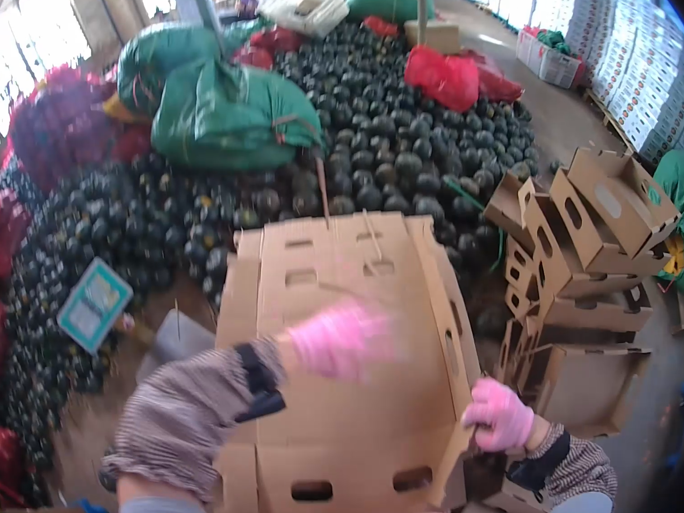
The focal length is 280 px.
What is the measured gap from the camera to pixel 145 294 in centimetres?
86.9

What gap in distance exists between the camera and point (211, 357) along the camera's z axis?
26.2 centimetres

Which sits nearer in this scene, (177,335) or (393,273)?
(393,273)

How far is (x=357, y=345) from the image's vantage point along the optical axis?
34.8 centimetres

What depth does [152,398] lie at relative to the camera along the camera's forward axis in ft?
0.662

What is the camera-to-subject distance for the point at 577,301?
37.6 cm

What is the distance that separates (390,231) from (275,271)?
0.236 metres

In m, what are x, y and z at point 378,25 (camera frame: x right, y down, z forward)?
(0.352, -1.891, 1.686)

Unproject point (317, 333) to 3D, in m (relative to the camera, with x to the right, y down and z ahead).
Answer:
(-0.030, 0.099, 0.347)

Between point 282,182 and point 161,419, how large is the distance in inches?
37.45

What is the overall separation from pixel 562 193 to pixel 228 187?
44.51 inches

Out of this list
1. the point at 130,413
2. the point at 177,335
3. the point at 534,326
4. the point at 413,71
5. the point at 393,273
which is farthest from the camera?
the point at 413,71

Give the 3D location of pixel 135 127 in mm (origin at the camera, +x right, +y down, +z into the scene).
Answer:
(-1370, -858, 1327)

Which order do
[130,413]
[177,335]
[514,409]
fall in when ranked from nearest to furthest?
[130,413] < [514,409] < [177,335]

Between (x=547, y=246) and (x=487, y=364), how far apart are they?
0.455 m

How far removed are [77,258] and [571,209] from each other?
1.556 meters

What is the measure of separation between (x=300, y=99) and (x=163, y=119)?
0.613m

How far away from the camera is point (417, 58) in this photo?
4.074 feet

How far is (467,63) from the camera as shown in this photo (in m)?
1.188

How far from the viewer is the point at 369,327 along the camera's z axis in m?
0.366

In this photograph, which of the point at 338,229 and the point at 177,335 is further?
the point at 177,335

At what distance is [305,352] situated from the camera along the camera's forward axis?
12.85 inches

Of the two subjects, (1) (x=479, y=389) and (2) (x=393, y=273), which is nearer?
(1) (x=479, y=389)
